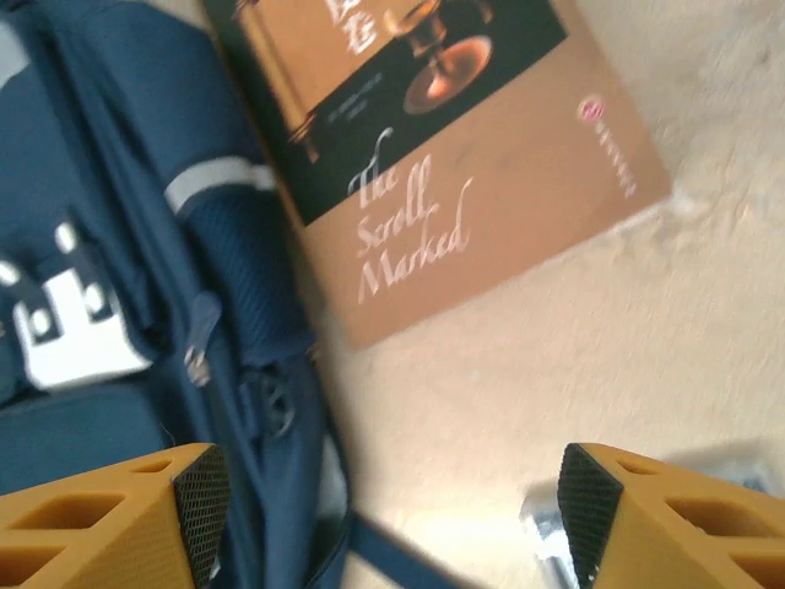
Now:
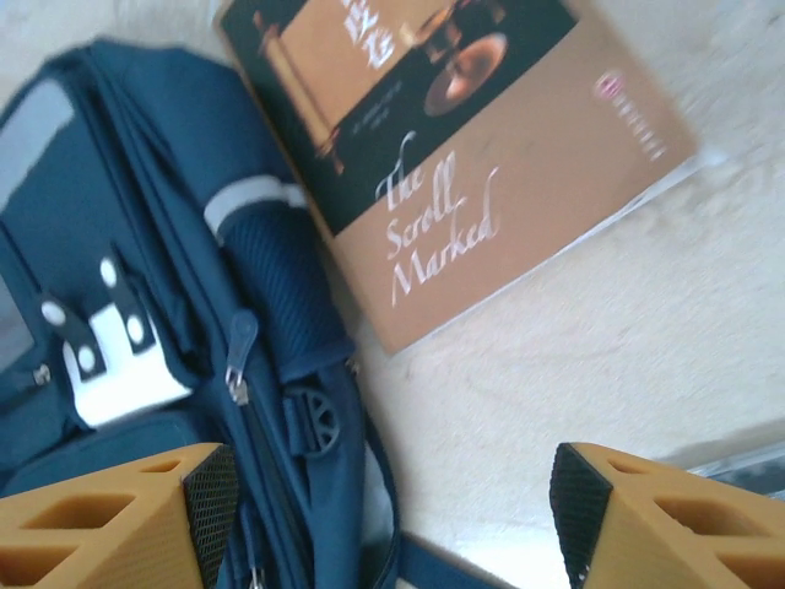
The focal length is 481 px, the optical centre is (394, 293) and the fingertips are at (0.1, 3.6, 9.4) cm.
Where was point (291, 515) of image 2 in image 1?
[245, 492]
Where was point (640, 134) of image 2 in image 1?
[618, 163]
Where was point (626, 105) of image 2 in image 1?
[607, 132]
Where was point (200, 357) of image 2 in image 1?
[160, 333]
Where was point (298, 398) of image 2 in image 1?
[257, 384]
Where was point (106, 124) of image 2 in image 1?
[63, 76]
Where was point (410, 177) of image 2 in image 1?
[384, 175]
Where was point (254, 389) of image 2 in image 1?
[214, 370]
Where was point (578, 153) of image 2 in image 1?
[554, 175]
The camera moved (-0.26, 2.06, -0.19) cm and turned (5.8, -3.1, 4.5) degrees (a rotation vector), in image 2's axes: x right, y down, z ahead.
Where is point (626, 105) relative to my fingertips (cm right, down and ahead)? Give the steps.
Same point in image 1: (607, 132)
Lens distortion: small
Without the rotation = (607, 132) rotated by (-5.8, 3.1, -4.5) degrees = (620, 164)
Disparity in y = 164 − 105 = 59 px
Pixels from centre = 164 − 293 = -129 px
Depth = (focal length × move down − pixels from centre × move ahead) / disparity = (481 × 2.06 − (-129) × (-0.19)) / 59 = (990.86 − 24.51) / 59 = 966.35 / 59 = 16.4 cm
Right of the camera = (x − centre x) × depth / focal length = (626 − 394) × 16.4 / 481 = 7.9 cm
Down from the camera = (y − centre y) × depth / focal length = (105 − 293) × 16.4 / 481 = -6.4 cm
From the fingertips = (right, down, depth) − fingertips = (7.9, -6.4, 16.4) − (0.1, 3.6, 9.4) = (7.8, -10.0, 7.0) cm
Would closing now pinch that exact spot? no
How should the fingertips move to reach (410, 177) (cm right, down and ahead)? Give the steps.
Same point in image 1: (384, 175)
Lens distortion: small
Without the rotation = (384, 175) rotated by (-5.8, 3.1, -4.5) degrees = (403, 226)
Disparity in y = 226 − 177 = 49 px
Pixels from centre = 226 − 293 = -67 px
Depth = (focal length × move down − pixels from centre × move ahead) / disparity = (481 × 2.06 − (-67) × (-0.19)) / 49 = (990.86 − 12.73) / 49 = 978.13 / 49 = 20.0 cm
Right of the camera = (x − centre x) × depth / focal length = (410 − 394) × 20.0 / 481 = 0.7 cm
Down from the camera = (y − centre y) × depth / focal length = (177 − 293) × 20.0 / 481 = -4.8 cm
From the fingertips = (right, down, depth) − fingertips = (0.7, -4.8, 20.0) − (0.1, 3.6, 9.4) = (0.6, -8.4, 10.6) cm
Would closing now pinch that exact spot? no
